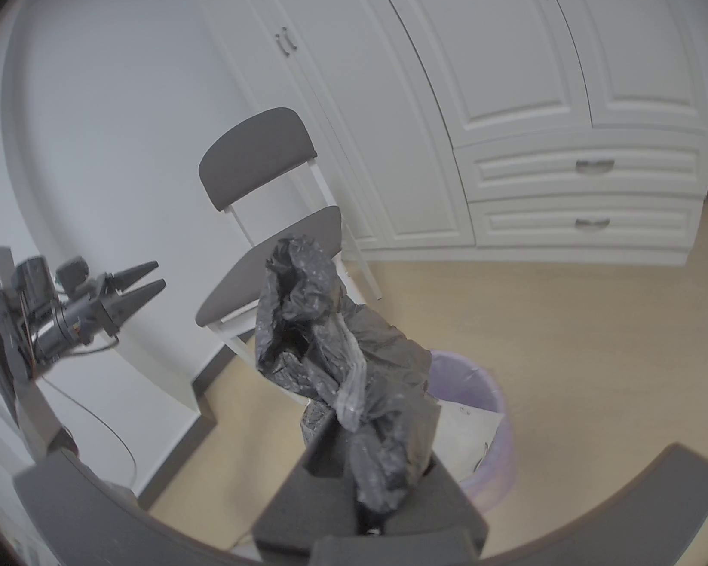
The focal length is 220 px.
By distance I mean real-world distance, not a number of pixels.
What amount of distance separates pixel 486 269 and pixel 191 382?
4.704 feet

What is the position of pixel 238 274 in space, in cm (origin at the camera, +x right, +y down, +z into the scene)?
(-29.9, -2.1, 54.4)

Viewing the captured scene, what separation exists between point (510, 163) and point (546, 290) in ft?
1.320

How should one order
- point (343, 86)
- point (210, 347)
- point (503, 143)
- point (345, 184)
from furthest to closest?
1. point (210, 347)
2. point (345, 184)
3. point (343, 86)
4. point (503, 143)

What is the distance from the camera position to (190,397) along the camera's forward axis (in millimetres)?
776

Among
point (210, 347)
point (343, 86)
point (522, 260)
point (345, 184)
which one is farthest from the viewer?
point (210, 347)

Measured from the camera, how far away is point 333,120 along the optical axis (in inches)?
27.98

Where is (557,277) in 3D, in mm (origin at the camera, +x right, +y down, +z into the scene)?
(665, -13, 565)

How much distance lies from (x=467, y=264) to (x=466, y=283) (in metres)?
0.119

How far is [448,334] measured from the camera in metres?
0.642

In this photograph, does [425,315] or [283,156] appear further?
[425,315]

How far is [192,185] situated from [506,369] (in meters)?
1.437

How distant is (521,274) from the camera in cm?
65.6

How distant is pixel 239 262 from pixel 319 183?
0.350 m

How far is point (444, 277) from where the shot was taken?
84.5 centimetres

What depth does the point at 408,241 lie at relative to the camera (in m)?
0.948

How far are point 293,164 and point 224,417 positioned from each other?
1003mm

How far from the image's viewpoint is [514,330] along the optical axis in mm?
532

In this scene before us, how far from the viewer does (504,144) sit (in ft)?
1.540

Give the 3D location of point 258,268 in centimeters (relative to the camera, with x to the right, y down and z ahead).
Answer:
(-21.9, -3.2, 49.1)

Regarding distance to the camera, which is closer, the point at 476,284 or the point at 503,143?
the point at 503,143

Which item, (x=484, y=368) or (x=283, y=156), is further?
(x=283, y=156)

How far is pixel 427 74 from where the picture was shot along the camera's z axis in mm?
450
